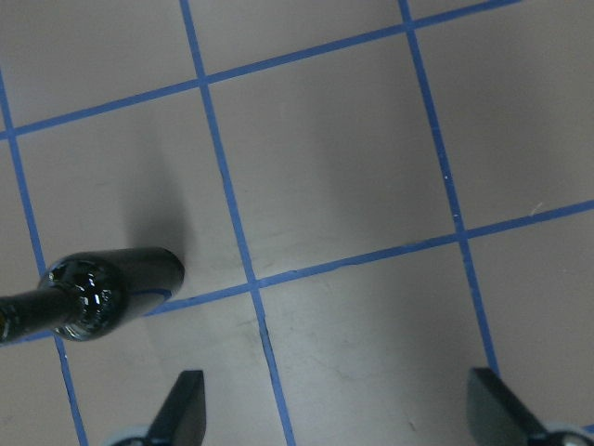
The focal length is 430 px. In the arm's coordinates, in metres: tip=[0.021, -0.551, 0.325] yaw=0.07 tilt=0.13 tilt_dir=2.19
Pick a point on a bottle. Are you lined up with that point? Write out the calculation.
Bottle: at (91, 292)
Where the gripper would land: (331, 277)
Offset right in the image ≈ -0.185 m
Offset up in the image ≈ 0.009 m (as if seen from straight overhead; perspective puts the point's pixel below the landing spot)
Image right, in the arm's axes = (cos(yaw), sin(yaw)) = (cos(0.07), sin(0.07)) = (0.998, 0.070)
Image up, in the arm's axes = (-sin(yaw), cos(yaw)) = (-0.070, 0.998)
Move = offset right * image right + offset up * image up = -0.185 * (0.998, 0.070) + 0.009 * (-0.070, 0.998) = (-0.185, -0.004) m
New position = tip + move = (0.021, -0.551) + (-0.185, -0.004) = (-0.164, -0.555) m
Length of the move = sqrt((-0.185)^2 + (-0.004)^2) = 0.185 m
Lined up (within 0.02 m)? 0.185 >= 0.02, so no
